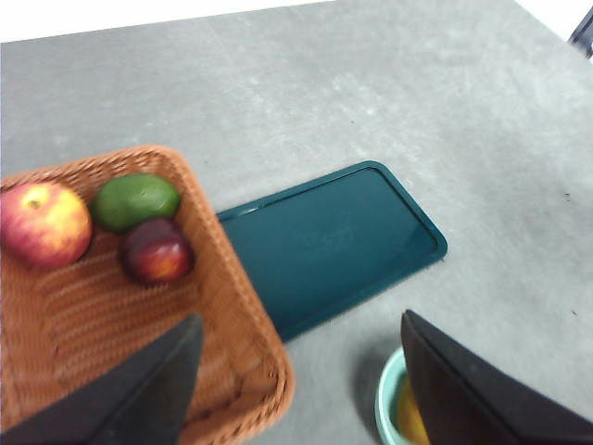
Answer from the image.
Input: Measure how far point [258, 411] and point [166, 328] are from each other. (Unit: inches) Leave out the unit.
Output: 4.9
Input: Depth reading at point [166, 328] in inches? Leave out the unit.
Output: 15.2
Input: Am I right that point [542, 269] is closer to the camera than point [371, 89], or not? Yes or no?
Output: yes
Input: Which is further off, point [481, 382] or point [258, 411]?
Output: point [258, 411]
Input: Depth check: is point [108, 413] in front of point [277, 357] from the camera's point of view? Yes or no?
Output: yes
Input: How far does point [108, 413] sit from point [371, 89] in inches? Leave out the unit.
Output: 25.7
